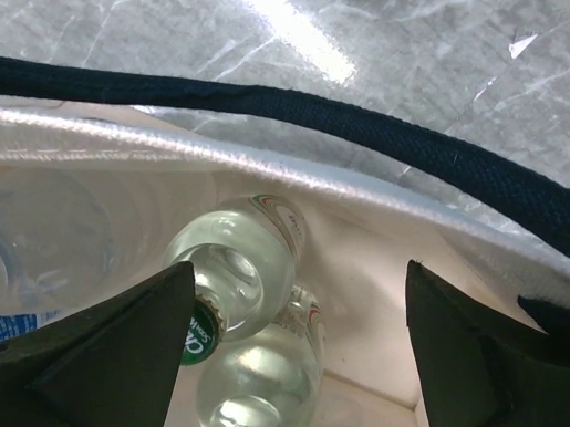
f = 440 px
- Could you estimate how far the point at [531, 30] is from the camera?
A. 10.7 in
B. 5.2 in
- A
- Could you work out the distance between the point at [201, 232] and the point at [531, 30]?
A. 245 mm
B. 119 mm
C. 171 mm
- A
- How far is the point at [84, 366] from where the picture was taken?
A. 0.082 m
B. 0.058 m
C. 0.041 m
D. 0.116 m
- A
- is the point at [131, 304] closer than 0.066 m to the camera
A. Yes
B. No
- B
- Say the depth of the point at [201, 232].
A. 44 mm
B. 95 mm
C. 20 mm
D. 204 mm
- D
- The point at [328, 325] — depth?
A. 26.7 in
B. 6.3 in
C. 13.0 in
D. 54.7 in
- C
